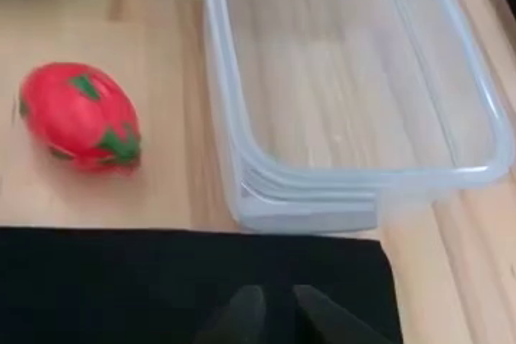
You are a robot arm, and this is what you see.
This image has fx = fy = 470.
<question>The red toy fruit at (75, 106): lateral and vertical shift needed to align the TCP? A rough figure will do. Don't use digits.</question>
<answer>Left by three inches, up by one inch.</answer>
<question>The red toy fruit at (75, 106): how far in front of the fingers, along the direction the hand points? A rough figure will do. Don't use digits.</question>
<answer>Four inches.</answer>
